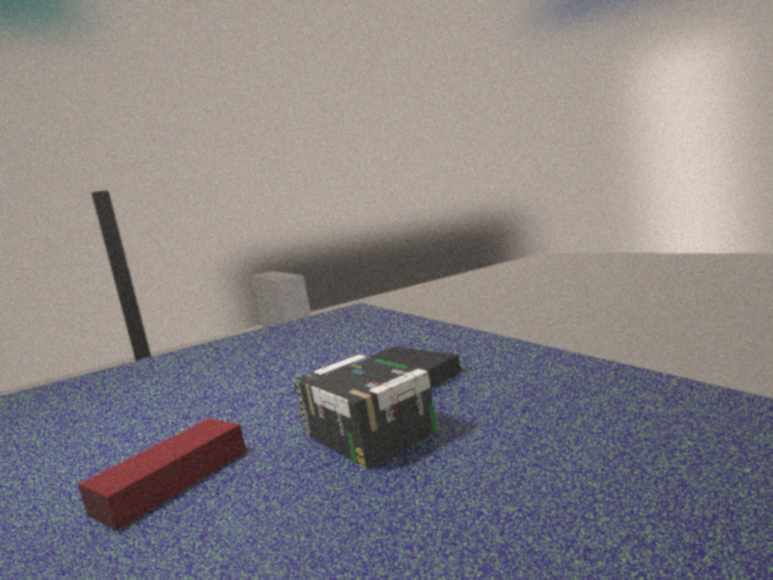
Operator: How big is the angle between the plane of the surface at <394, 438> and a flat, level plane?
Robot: roughly 90°
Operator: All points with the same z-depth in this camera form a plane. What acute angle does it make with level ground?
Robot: roughly 81°
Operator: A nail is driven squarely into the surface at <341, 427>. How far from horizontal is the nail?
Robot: roughly 0°
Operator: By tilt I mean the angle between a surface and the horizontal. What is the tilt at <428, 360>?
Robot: roughly 0°
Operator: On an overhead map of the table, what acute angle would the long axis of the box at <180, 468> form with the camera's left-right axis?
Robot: roughly 54°
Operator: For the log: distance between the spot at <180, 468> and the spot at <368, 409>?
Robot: roughly 22 cm
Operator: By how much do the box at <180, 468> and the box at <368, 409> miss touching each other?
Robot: roughly 7 cm
